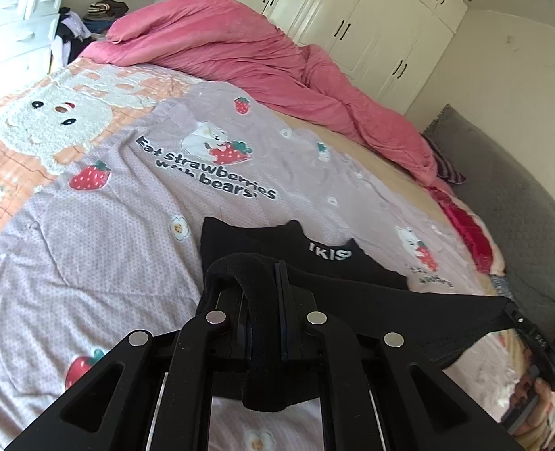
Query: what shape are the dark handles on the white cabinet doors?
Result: thin straight bars
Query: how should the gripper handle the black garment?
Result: Pinch it by an edge and move it slowly so it doesn't bunch up or snag the sheet.
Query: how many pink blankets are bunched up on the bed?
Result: There is one pink blanket.
Query: What's the distance between the point at (238, 365) and the bed @ (104, 235)? Round it.
Result: 0.26 meters or so.
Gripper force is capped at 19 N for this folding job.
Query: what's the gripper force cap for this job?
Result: 19 N
